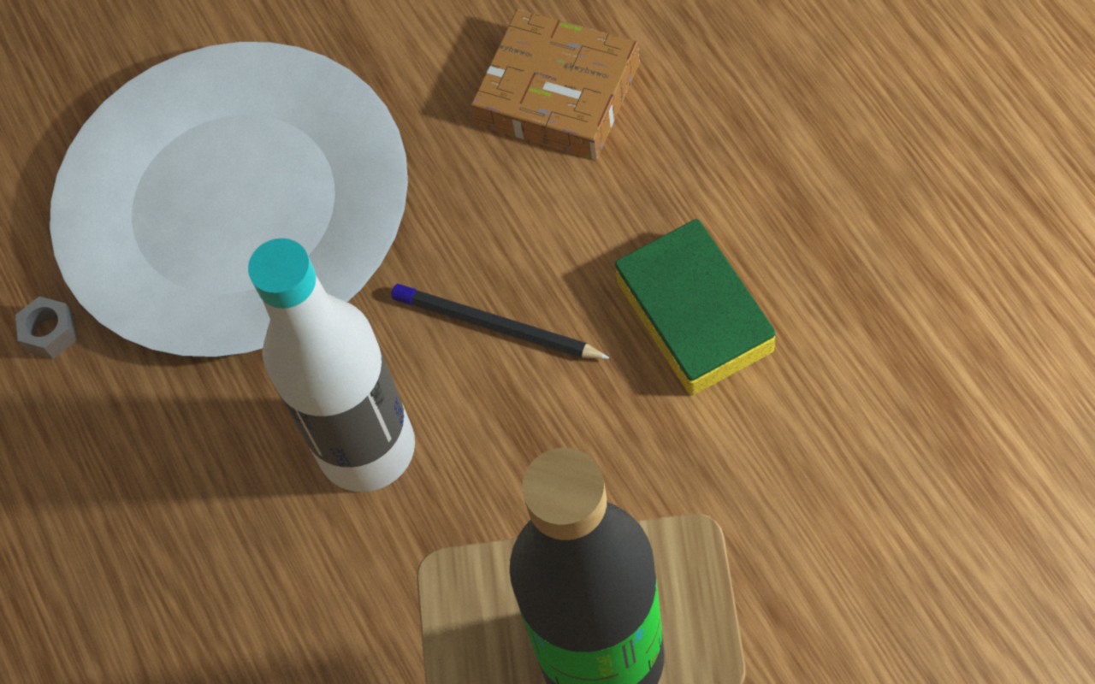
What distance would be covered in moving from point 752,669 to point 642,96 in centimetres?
38.7

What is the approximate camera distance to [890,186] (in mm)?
1103

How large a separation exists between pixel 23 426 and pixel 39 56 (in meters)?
0.28

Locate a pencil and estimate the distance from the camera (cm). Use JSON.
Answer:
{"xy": [494, 322], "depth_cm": 107.6}

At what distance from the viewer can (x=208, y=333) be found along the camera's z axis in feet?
3.56

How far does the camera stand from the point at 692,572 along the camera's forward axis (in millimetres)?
864

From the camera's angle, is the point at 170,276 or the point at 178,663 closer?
the point at 178,663

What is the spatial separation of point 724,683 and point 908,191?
0.39 m

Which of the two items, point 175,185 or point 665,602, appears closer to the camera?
point 665,602

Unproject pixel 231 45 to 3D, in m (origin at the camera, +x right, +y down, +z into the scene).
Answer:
(-0.211, -0.198, 1.175)

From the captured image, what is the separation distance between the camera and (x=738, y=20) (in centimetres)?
116.8

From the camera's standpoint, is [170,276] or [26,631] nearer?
[26,631]

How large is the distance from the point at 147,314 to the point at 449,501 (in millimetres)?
230

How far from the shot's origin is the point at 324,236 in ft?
3.67

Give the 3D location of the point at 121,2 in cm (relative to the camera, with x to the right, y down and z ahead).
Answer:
(-29.6, -23.6, 122.1)

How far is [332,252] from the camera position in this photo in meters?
1.11

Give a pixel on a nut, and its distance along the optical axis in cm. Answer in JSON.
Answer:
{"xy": [39, 315], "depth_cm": 110.9}

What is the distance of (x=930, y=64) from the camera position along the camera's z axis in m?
1.14

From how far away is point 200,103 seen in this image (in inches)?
45.98
